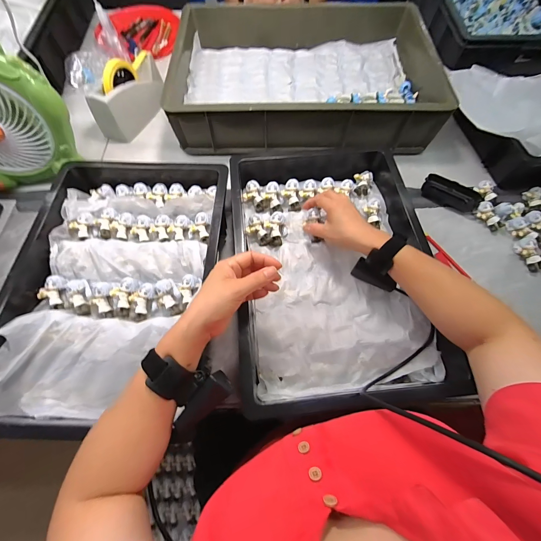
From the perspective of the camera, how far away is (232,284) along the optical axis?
30.6 centimetres

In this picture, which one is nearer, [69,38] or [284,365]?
[284,365]

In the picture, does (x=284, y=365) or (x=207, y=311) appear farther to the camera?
(x=284, y=365)

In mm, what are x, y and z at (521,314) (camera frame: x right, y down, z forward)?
(444, 78, 485)

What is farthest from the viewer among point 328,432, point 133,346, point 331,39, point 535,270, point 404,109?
point 331,39

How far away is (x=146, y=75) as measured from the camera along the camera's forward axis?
26.05 inches

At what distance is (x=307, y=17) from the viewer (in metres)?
0.746

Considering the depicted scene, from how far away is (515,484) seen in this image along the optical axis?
16.7cm

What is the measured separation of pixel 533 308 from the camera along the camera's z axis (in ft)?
1.581

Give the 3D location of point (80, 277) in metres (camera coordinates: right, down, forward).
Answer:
(-0.321, 0.012, 0.464)

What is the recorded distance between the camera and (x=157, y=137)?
697 mm

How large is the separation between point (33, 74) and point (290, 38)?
0.650 m

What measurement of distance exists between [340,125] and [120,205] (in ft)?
1.556

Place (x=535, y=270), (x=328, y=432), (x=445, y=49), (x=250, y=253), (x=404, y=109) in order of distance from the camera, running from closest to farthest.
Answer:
1. (x=328, y=432)
2. (x=250, y=253)
3. (x=535, y=270)
4. (x=404, y=109)
5. (x=445, y=49)

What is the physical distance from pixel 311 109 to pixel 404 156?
0.841 ft

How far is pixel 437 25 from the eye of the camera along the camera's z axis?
2.387ft

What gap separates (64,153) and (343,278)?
23.46 inches

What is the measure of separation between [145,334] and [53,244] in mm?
236

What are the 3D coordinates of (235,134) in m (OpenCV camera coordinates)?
(-0.077, -0.302, 0.611)

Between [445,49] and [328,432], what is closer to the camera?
[328,432]

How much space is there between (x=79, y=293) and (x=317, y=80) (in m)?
0.722

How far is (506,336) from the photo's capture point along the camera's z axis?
0.989ft

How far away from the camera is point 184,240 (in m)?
0.484
